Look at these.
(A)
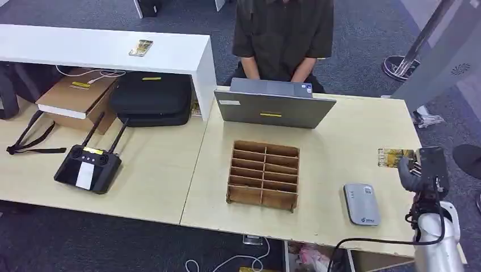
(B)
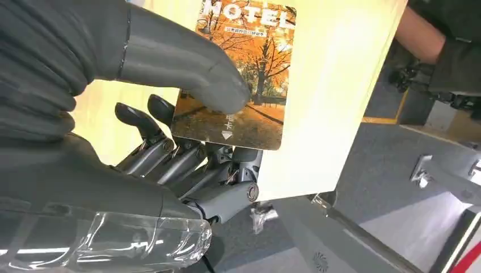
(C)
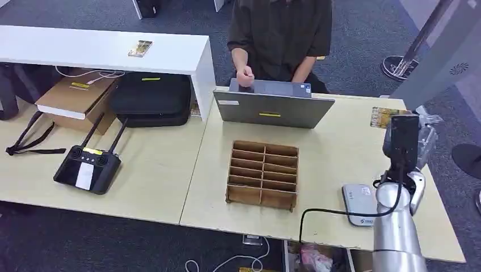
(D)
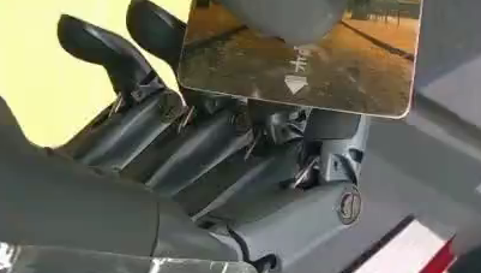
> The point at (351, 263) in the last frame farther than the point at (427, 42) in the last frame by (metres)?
about 0.69 meters
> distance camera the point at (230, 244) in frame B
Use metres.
about 1.49 meters
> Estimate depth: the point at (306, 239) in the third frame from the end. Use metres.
about 1.27 meters
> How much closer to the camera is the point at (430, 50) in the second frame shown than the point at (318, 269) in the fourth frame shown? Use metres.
2.39 meters
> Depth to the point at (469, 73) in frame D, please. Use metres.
about 3.28 meters
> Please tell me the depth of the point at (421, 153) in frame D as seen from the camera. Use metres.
about 1.34 meters
